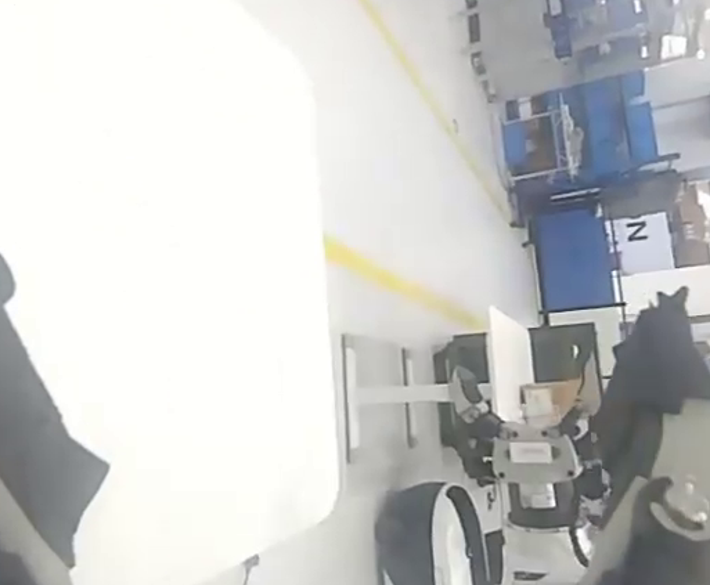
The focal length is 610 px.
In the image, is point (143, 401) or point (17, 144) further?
point (143, 401)

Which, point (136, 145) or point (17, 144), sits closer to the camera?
point (17, 144)

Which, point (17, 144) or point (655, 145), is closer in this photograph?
point (17, 144)

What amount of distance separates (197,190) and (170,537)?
312 millimetres

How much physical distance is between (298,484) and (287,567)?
1.35 meters

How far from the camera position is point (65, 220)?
0.44 meters

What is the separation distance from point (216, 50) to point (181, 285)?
273mm

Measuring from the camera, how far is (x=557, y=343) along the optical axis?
333.0 centimetres

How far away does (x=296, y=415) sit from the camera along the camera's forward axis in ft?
2.35

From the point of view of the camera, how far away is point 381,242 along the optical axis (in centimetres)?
295.9

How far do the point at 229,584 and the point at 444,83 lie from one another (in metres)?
3.85

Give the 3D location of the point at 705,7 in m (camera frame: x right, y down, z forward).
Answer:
(3.159, -2.597, 5.704)

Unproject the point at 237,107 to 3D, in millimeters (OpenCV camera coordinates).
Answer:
(-133, -206, 677)

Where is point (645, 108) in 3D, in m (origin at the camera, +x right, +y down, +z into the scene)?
(2.610, -1.674, 5.673)

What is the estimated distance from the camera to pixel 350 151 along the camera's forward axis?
9.027 feet

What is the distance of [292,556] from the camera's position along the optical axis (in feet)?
6.30

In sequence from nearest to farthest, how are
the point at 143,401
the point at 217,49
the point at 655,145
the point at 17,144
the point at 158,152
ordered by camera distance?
the point at 17,144 → the point at 143,401 → the point at 158,152 → the point at 217,49 → the point at 655,145

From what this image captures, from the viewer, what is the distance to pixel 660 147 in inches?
227.80

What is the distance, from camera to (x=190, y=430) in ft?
1.75

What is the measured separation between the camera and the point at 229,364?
23.69 inches

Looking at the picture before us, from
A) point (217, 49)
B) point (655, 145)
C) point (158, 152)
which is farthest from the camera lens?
point (655, 145)

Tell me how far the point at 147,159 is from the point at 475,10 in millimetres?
5513

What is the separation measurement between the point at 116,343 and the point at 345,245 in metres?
2.11
